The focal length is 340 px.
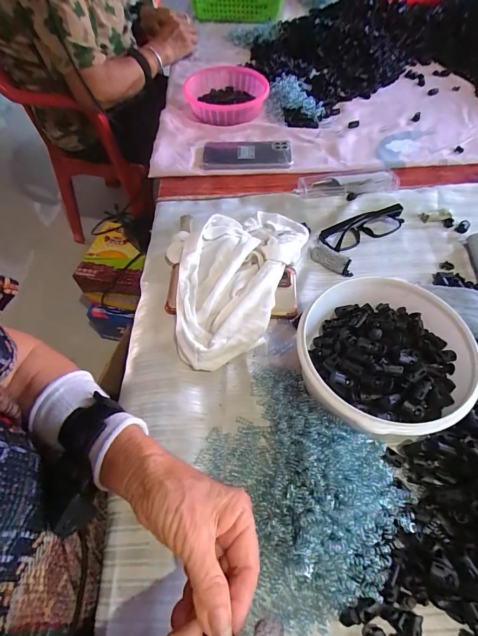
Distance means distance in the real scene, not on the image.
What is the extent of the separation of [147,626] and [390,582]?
194 mm

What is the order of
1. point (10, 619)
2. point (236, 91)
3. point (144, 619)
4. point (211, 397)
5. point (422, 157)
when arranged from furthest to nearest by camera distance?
point (236, 91) > point (422, 157) > point (211, 397) > point (144, 619) > point (10, 619)

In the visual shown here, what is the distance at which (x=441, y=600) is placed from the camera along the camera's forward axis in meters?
0.264

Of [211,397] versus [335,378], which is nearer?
[335,378]

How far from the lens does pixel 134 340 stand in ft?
1.391

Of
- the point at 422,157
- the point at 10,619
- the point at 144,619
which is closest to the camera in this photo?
the point at 10,619

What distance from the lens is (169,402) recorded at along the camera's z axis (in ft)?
1.205

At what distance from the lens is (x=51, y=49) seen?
2.133ft

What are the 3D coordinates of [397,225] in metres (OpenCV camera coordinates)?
(0.243, -0.141, 0.519)

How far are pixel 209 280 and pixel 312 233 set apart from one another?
0.607 feet

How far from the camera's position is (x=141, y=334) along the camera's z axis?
0.429 m

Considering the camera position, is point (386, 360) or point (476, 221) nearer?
point (386, 360)

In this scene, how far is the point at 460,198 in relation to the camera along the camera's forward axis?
54.9cm

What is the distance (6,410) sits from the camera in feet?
0.900

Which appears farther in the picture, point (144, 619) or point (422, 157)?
point (422, 157)

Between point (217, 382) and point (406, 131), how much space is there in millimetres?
670

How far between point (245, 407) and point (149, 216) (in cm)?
62.0

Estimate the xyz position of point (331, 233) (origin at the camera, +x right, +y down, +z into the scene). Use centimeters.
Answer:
(13.6, -12.4, 49.7)

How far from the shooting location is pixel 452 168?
601 mm

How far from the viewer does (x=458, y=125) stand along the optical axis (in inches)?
26.62

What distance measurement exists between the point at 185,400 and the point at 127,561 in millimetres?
146

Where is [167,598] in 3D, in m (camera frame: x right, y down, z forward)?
(-0.058, 0.226, 0.273)

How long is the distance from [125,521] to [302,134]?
751mm
